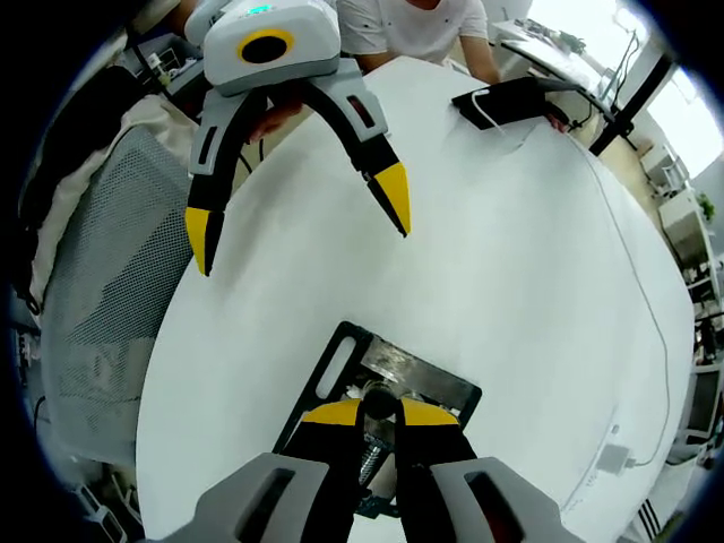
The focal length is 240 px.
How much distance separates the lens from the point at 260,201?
224 millimetres

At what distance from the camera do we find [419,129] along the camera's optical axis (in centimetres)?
25.6

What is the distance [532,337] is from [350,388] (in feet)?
0.585

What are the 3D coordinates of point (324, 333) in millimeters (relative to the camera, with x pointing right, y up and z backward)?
(-42, -39, -194)

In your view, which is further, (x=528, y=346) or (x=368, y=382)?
(x=528, y=346)

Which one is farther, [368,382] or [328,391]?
[328,391]

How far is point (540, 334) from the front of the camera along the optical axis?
19.7cm

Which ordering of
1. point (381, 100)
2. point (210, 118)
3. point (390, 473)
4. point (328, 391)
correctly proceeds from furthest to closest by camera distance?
point (381, 100)
point (328, 391)
point (390, 473)
point (210, 118)

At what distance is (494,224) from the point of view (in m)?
0.224

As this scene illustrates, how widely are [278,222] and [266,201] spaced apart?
0.033 m

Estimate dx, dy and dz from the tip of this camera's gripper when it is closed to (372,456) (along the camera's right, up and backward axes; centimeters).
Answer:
(-0.5, -5.7, -1.1)

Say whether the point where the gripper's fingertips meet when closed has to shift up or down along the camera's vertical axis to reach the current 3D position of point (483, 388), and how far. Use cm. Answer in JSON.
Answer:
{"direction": "down", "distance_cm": 3.0}

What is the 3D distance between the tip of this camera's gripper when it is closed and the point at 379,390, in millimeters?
5

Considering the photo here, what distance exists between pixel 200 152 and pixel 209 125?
1.9 cm

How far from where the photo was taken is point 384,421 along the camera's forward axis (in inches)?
5.37

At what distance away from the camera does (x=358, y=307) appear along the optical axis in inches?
7.87

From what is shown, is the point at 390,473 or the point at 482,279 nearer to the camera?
the point at 390,473

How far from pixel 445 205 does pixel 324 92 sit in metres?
0.161

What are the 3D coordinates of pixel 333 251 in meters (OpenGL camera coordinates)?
(-0.037, 0.031, -0.211)

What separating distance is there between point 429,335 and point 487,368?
6.4 centimetres

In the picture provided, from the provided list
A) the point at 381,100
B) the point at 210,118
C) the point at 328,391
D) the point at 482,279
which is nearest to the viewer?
the point at 210,118

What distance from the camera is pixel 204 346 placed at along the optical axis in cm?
18.6

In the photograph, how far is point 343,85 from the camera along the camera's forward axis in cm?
11.0

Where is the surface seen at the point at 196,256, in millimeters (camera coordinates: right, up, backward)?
(-120, 20, -128)

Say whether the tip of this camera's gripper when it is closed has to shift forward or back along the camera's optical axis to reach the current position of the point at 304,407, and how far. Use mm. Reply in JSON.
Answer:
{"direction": "forward", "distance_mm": 49}

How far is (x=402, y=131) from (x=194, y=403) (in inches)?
15.35

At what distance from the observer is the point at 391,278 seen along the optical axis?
0.207 m
